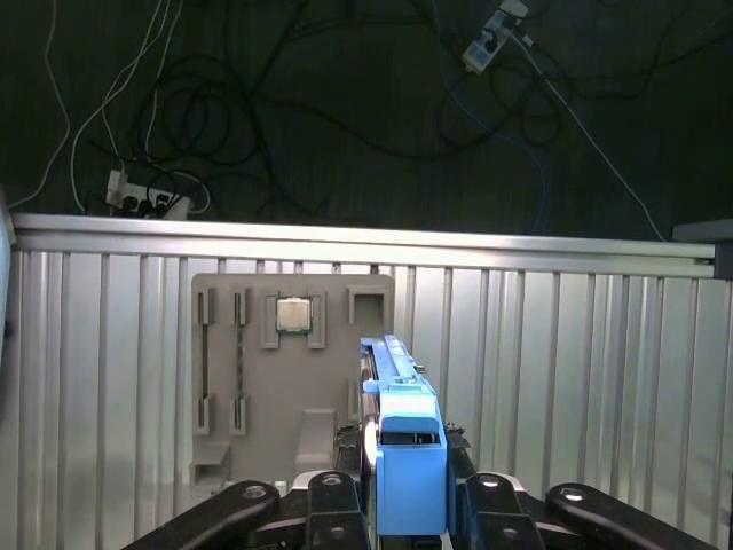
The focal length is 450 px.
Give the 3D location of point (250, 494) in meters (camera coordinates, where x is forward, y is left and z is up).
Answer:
(0.103, 0.027, -0.049)

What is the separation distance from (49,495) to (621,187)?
58.82 inches

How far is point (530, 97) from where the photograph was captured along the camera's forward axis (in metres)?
1.322

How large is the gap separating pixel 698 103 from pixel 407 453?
5.476 feet

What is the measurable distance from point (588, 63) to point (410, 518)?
1.533m

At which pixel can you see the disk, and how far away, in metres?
[395,379], 0.164 metres

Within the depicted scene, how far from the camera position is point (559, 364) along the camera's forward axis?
49.7 cm

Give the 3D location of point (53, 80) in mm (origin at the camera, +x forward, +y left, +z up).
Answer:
(1266, 885, 565)

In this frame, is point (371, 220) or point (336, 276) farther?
point (371, 220)

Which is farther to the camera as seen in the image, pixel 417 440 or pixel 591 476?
pixel 591 476

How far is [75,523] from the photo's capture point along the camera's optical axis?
0.473 m

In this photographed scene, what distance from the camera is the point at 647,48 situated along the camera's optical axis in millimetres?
1334

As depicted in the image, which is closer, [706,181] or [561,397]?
[561,397]

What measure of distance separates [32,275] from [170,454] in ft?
0.765

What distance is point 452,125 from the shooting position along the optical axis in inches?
51.72

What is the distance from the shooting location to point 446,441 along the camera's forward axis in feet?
0.465

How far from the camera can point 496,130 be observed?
132.2cm

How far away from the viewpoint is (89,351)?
1.536 ft
